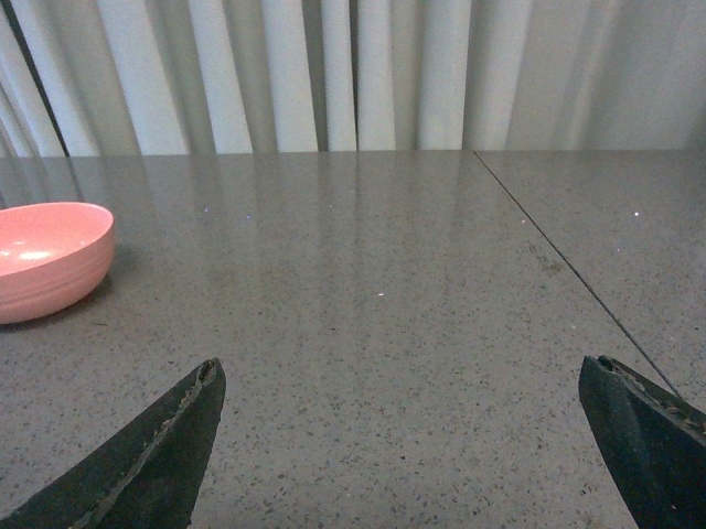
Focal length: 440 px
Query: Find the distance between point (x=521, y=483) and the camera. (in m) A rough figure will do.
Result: 0.21 m
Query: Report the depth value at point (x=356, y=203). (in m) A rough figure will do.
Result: 0.53 m
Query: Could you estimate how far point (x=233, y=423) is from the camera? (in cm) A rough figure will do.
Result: 24 cm
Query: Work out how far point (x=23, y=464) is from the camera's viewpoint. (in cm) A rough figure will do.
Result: 22 cm
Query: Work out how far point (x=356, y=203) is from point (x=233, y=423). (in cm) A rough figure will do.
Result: 34 cm
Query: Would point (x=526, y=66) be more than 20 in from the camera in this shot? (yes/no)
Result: Yes
